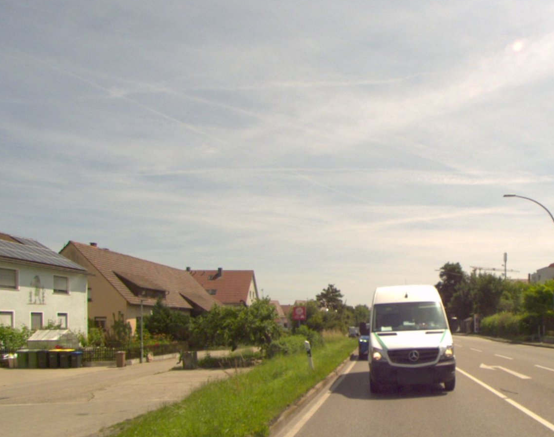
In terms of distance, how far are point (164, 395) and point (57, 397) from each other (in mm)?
3834

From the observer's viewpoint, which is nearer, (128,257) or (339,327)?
(339,327)

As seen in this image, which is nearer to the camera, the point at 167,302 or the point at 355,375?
the point at 355,375

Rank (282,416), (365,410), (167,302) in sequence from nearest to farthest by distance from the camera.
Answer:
(282,416) < (365,410) < (167,302)

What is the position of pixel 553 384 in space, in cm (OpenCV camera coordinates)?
(685, 395, 938)

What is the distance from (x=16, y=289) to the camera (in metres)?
34.8

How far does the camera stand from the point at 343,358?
1803cm

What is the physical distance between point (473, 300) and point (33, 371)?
6373 cm

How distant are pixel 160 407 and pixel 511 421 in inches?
387

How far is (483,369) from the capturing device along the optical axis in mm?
13443

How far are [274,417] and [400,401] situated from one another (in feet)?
10.0

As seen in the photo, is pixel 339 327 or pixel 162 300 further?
pixel 339 327

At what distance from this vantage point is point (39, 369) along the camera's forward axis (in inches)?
1131

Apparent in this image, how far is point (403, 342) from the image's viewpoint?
909cm

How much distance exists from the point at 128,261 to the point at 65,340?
24.6 meters

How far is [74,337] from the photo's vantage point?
32.6 meters

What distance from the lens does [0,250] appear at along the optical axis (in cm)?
3496

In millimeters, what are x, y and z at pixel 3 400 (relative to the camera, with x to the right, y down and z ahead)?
(-8835, 6234, 16720)

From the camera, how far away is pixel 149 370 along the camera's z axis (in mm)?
26323

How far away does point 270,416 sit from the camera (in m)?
7.04

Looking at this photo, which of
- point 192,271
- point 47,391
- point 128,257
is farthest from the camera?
point 192,271

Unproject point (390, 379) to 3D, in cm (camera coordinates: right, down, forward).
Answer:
(230, 326, 860)

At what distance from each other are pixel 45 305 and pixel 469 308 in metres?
60.7
